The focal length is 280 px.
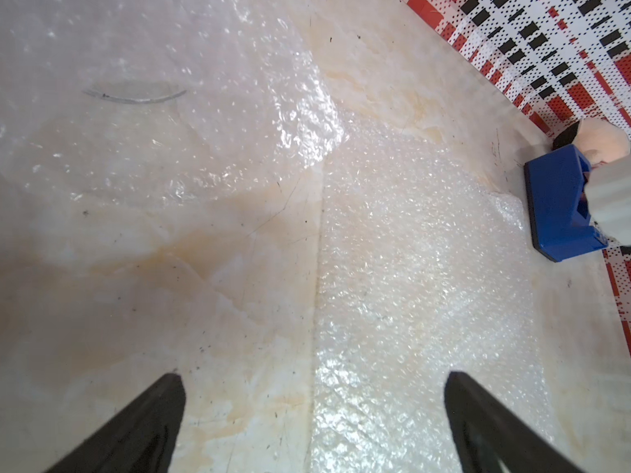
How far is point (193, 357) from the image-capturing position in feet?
0.489

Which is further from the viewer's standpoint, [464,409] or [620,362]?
[620,362]

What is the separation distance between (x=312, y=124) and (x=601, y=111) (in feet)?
2.408

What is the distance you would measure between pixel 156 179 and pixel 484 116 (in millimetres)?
473

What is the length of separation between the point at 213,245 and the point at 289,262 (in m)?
0.052

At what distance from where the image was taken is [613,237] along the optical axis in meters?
0.388

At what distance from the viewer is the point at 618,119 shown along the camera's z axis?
57.4 centimetres

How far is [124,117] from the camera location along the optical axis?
0.519 ft

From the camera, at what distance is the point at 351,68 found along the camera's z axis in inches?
11.07

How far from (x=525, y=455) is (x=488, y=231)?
33.0 cm

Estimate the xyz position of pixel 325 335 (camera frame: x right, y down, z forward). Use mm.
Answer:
(7, 64, 192)

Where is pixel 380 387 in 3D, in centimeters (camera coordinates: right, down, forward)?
(4.7, 10.3, 20.5)

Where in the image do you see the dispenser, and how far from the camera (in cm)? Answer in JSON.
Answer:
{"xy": [555, 209], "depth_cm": 40.0}

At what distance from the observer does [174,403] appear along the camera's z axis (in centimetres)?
9.1

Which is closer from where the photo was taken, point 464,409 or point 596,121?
point 464,409

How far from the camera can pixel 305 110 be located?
0.507 ft

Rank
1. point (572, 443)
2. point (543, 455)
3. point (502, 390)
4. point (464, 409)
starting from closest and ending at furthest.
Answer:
1. point (543, 455)
2. point (464, 409)
3. point (502, 390)
4. point (572, 443)

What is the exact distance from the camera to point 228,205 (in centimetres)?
17.9
